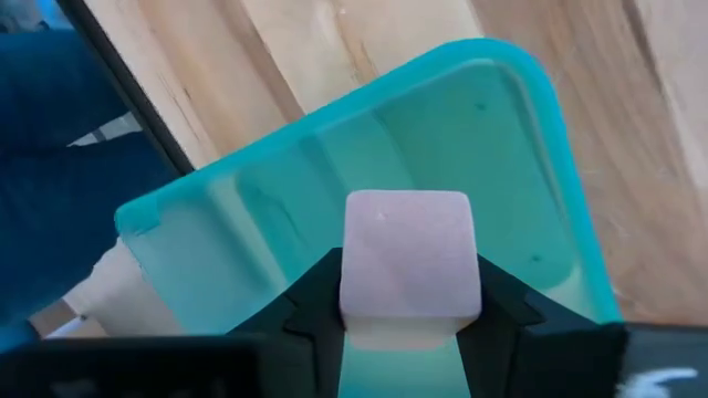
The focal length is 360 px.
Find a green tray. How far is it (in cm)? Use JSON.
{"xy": [520, 254], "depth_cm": 16.4}
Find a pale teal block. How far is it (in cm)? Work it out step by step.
Pixel: (408, 255)
Edge pixels: (341, 270), (478, 270)
Size in the image = 478 − 341 = 137 px
Physical size ≈ 3.0 cm
Distance from the camera = focal length × physical size ÷ size in the image = 360 × 3.0 ÷ 137 = 7.9 cm
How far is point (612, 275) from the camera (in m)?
0.15
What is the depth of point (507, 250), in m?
0.17
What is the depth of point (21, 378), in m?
0.04
